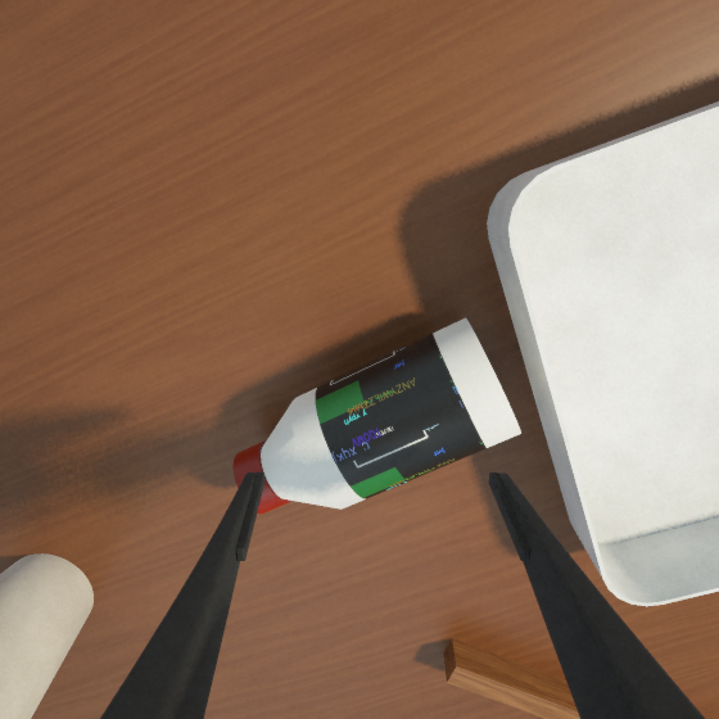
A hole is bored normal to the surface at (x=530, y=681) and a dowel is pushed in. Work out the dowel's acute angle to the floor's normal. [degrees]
90

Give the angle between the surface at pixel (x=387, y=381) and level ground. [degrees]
54

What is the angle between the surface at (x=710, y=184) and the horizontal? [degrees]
0

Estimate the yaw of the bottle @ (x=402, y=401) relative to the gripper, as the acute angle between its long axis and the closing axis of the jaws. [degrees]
28

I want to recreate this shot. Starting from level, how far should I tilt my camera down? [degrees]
73

